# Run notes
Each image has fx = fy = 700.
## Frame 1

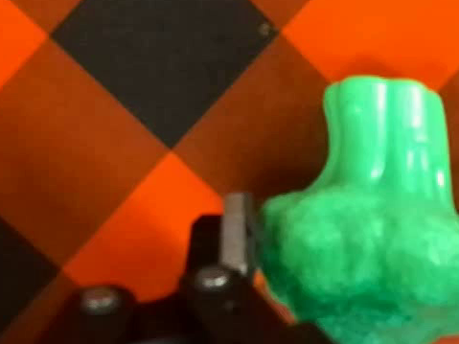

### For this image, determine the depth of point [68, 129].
17.3 cm

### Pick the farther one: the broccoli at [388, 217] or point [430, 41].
point [430, 41]

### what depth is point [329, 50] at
17.5 cm

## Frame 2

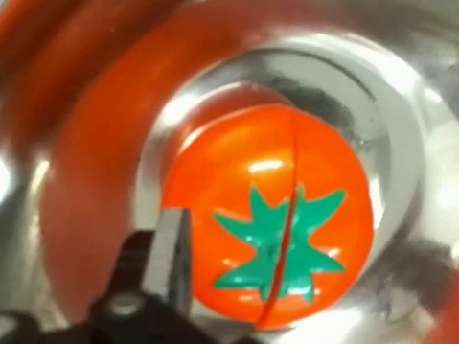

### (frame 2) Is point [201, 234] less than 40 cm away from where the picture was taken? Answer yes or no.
yes

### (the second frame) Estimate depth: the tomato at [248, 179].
17.3 cm

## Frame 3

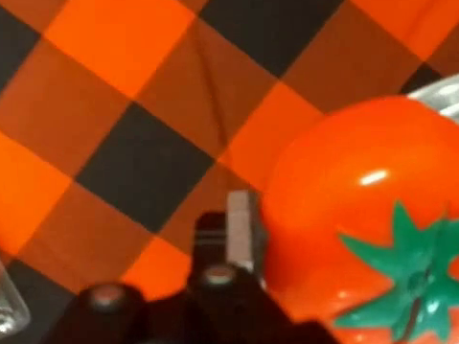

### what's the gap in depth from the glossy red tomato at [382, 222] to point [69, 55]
12.0 cm

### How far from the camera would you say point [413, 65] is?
27.1 cm

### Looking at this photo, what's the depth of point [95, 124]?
27.2 cm

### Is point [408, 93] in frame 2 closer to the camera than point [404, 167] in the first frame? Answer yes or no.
no

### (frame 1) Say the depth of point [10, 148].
17.2 cm

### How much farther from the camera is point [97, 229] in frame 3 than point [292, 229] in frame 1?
14.2 cm

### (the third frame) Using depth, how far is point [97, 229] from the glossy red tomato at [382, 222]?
16.7 cm

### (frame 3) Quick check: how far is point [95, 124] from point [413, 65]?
12.5 cm

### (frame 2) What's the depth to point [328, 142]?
17.9 cm

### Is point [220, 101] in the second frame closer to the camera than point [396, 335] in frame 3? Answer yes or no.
no

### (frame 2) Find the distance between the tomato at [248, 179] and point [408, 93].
5.7 cm

